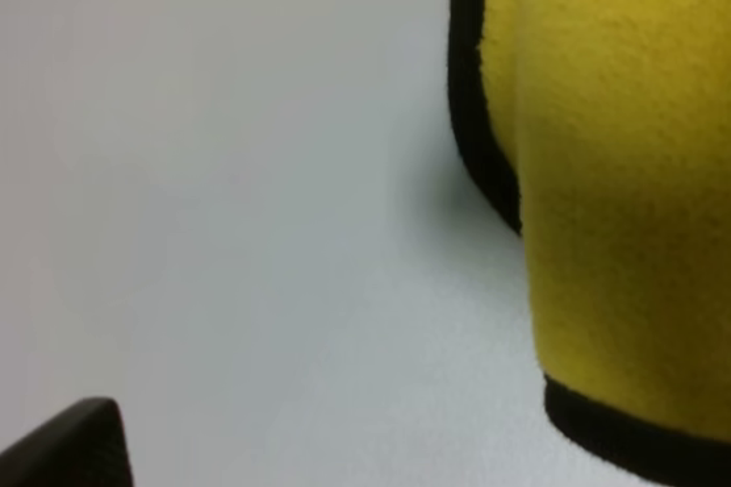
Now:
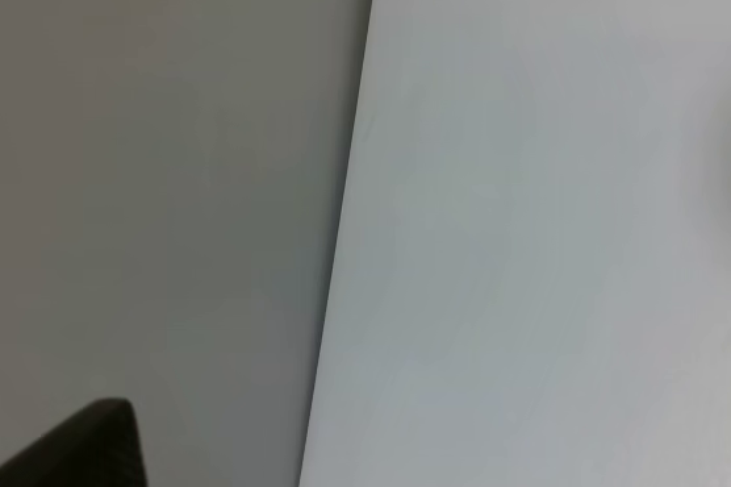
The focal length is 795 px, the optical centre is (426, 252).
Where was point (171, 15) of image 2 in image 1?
out of view
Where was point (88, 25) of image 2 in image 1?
out of view
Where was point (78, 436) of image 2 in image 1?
on the gripper
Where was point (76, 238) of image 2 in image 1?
out of view
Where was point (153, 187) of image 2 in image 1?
out of view
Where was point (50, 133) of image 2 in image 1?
out of view
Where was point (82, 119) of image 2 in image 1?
out of view
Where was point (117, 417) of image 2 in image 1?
on the gripper
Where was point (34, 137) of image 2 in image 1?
out of view
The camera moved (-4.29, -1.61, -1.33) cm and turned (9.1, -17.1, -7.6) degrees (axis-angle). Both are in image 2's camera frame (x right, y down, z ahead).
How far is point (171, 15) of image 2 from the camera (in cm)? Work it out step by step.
In image 1: out of view, so can't triangulate
Depth by eye ≈ 37.9 cm
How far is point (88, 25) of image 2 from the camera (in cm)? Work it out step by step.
In image 1: out of view, so can't triangulate
Depth by eye ≈ 36.4 cm
